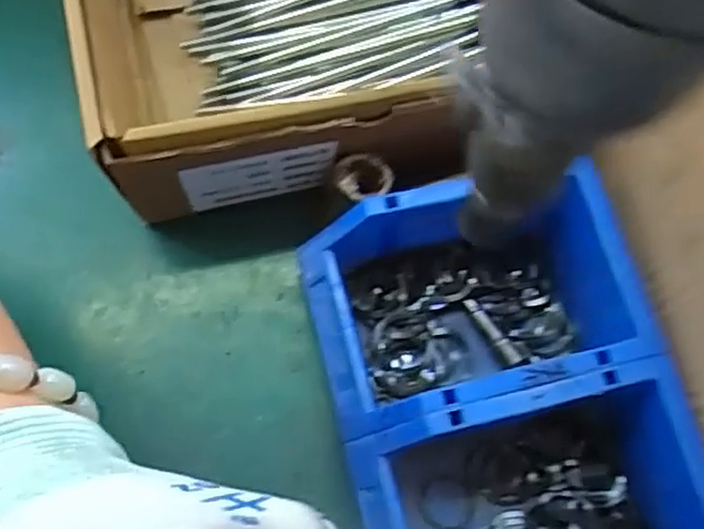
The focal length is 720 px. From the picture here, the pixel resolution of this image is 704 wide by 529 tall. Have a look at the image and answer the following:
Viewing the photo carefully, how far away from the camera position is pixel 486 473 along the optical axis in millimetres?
384

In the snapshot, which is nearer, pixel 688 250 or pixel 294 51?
pixel 688 250

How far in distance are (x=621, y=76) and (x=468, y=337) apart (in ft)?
1.07

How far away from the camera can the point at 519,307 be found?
41.1 centimetres

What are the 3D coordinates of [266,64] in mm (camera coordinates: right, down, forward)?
(-50, -117, 423)

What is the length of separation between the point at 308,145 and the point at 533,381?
157 mm

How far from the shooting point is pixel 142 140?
0.34 metres

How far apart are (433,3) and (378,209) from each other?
161 mm

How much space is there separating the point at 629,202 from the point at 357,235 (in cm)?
14.2

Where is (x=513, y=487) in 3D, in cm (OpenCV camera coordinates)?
(8.5, 11.8, 38.2)

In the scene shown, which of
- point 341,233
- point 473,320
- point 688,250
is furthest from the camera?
point 473,320

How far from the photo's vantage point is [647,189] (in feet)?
1.18

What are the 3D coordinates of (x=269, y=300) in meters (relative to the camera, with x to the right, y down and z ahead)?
(-0.047, 0.021, 0.414)

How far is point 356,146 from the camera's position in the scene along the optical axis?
37.2 centimetres

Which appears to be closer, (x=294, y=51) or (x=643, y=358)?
(x=643, y=358)

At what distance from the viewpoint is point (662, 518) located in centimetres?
37.3

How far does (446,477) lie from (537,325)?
0.324ft

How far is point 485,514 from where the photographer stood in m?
0.38

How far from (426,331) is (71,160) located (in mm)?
229

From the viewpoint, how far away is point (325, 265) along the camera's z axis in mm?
379

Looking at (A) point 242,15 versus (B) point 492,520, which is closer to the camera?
(B) point 492,520

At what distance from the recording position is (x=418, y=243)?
1.322 feet

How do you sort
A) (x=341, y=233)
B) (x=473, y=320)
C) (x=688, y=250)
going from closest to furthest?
(x=688, y=250)
(x=341, y=233)
(x=473, y=320)
